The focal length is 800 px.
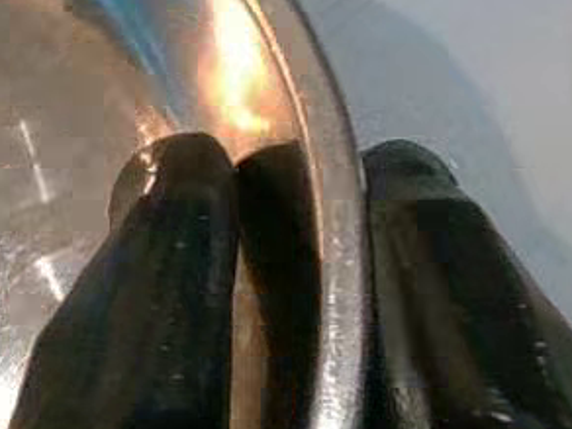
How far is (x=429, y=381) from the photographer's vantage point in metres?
0.07

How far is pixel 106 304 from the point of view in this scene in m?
0.07

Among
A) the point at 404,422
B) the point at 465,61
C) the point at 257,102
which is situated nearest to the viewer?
the point at 404,422

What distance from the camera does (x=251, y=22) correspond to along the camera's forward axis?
0.292ft

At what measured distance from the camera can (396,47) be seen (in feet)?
0.40

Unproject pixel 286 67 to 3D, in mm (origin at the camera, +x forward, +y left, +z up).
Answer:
(84, 0, 16)

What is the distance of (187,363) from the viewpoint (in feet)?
0.21

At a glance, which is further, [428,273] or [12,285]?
[12,285]

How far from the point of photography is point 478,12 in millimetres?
123

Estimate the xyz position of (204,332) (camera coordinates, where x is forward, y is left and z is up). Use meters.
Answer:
(0.067, 0.007, -0.010)

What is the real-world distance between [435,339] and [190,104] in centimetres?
5.6

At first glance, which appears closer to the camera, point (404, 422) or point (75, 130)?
point (404, 422)

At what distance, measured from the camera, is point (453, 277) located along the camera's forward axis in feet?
0.23

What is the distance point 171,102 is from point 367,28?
1.34 inches

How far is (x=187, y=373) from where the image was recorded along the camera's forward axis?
0.06 m

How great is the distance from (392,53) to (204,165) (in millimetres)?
48

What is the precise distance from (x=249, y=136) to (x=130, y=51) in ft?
0.10

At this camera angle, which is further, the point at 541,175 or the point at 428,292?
the point at 541,175

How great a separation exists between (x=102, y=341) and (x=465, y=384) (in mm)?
29

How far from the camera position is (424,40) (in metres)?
0.12

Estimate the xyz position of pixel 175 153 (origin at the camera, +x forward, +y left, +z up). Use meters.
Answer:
(0.088, 0.012, 0.007)

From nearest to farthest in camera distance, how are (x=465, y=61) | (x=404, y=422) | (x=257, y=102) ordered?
(x=404, y=422) < (x=257, y=102) < (x=465, y=61)

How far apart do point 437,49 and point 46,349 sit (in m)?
0.08
